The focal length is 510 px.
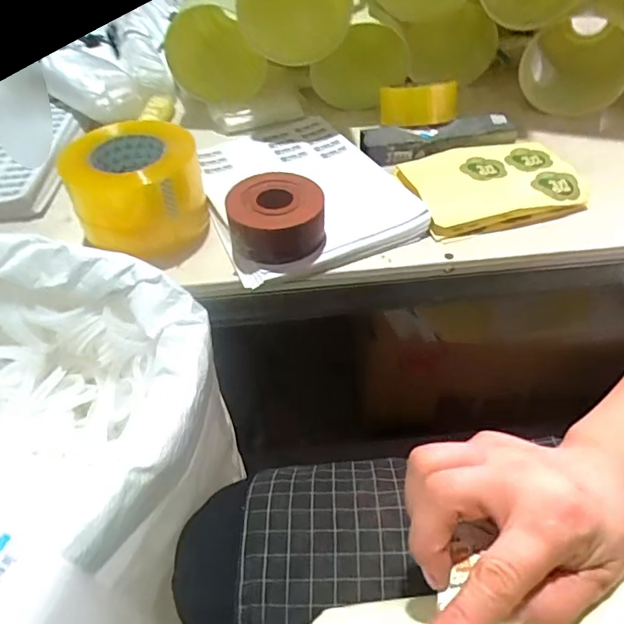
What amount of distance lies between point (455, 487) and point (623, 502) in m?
0.096

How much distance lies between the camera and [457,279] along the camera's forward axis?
1.788 feet

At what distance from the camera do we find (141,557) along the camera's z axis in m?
0.347

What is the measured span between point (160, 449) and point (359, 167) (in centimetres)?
45.3

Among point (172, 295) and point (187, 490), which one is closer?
point (187, 490)

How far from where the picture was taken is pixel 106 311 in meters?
0.450

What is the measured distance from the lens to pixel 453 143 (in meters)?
0.651

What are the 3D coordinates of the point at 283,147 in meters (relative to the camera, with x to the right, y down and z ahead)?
(-0.038, -0.217, 0.669)

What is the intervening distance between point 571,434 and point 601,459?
1.29 inches

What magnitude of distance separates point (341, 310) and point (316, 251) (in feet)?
0.278

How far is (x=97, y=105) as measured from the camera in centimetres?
73.3

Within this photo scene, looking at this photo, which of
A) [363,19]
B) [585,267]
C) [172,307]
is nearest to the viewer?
[172,307]

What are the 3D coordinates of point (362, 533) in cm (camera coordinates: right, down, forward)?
(3.3, 14.7, 33.8)

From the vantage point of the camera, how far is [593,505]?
0.785 feet

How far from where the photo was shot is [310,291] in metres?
0.533

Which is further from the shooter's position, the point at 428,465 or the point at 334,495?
the point at 334,495

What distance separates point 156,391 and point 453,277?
328 millimetres

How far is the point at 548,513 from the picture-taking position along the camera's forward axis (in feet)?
0.756

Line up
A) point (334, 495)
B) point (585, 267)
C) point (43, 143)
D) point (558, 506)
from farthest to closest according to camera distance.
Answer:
point (43, 143) → point (585, 267) → point (334, 495) → point (558, 506)

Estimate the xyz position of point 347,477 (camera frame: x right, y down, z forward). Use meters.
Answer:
(0.026, 0.124, 0.381)

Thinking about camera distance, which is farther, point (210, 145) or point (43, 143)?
point (43, 143)

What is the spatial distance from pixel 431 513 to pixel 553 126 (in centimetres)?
65.1

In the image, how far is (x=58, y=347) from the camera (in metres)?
0.472
